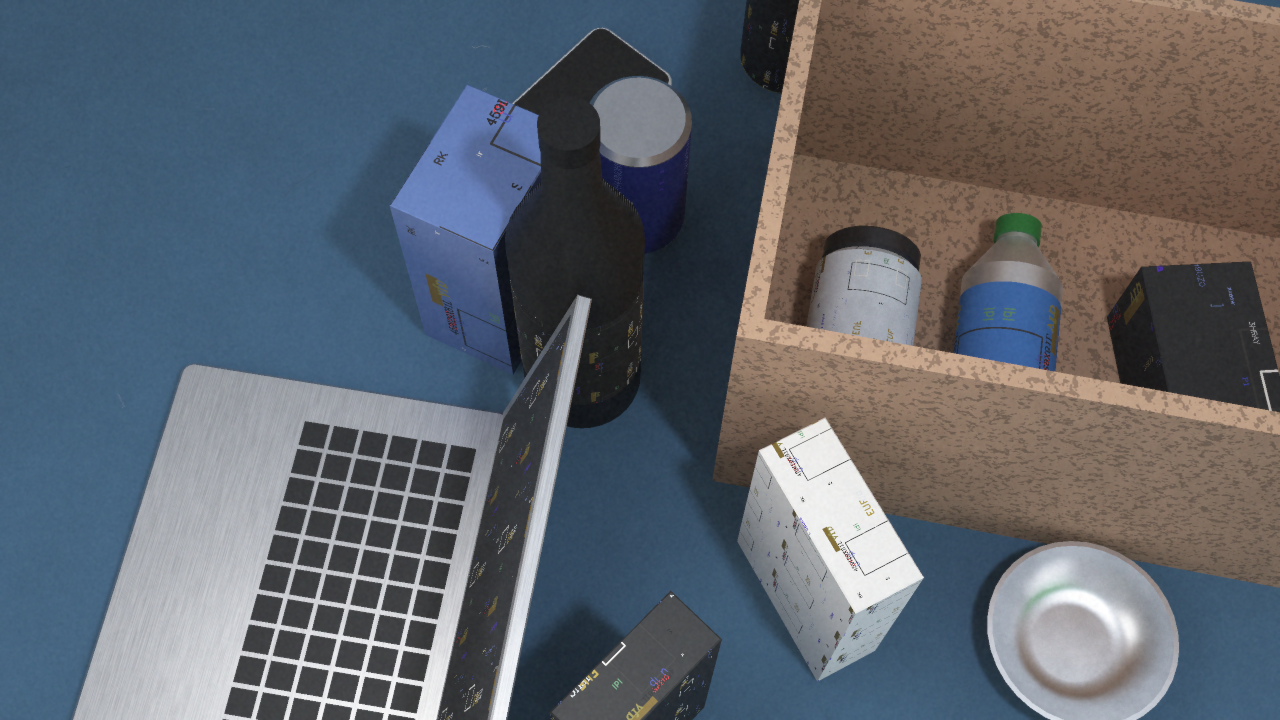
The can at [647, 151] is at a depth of 0.924 m.
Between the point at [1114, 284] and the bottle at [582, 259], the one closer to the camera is the bottle at [582, 259].
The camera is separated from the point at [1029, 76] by 0.933 m.
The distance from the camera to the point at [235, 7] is 1.111 m.
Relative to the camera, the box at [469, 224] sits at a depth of 0.844 m.
